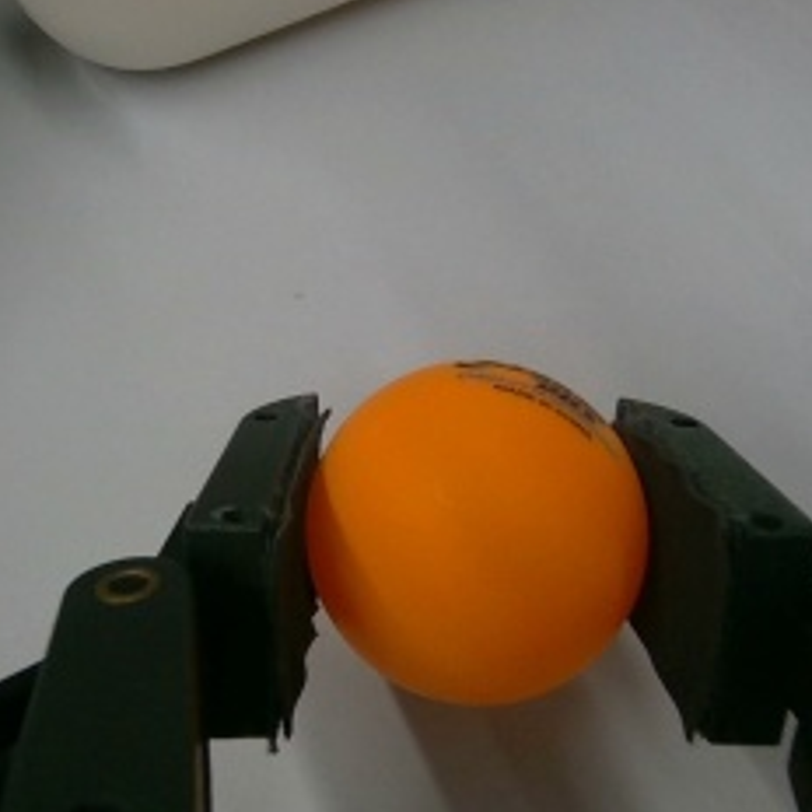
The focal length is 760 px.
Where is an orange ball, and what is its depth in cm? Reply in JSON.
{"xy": [477, 530], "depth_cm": 6.4}
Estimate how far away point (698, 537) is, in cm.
7.0
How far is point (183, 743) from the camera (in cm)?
4.8
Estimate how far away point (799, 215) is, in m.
0.150
